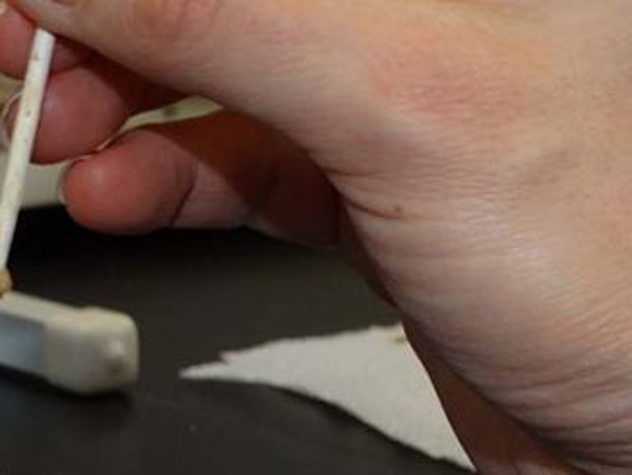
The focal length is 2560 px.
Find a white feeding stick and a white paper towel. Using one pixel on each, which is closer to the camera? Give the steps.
White feeding stick: at (16, 171), depth ≈ 33.5 cm
White paper towel: at (353, 384), depth ≈ 50.1 cm
Compare the depths: 33.5 < 50.1
Answer: white feeding stick
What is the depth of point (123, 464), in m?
0.46
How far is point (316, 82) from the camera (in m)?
0.31
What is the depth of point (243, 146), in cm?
39.5
